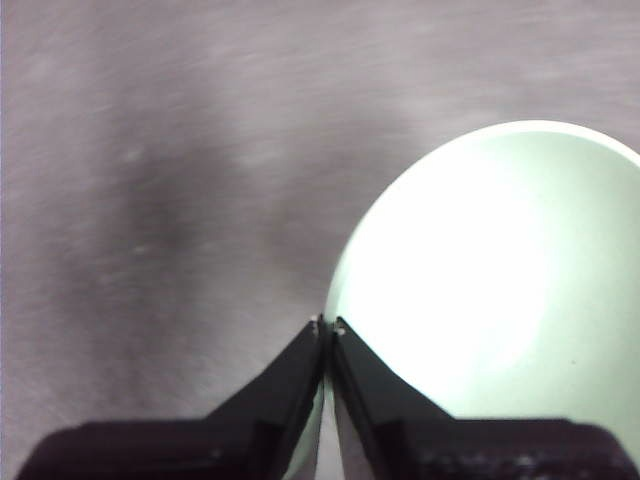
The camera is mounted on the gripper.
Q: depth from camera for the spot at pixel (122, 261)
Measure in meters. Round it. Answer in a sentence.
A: Looking through the camera, the spot at pixel (122, 261) is about 0.27 m away.
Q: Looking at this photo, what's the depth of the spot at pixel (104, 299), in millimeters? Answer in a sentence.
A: The spot at pixel (104, 299) appears at a camera distance of 265 mm.
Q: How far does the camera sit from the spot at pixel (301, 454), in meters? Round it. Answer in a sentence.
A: The camera sees the spot at pixel (301, 454) at a depth of 0.09 m.
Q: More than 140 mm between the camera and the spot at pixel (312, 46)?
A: yes
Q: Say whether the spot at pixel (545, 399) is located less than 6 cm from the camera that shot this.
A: no
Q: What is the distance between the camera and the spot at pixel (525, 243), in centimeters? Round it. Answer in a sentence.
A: The camera is separated from the spot at pixel (525, 243) by 15 cm.
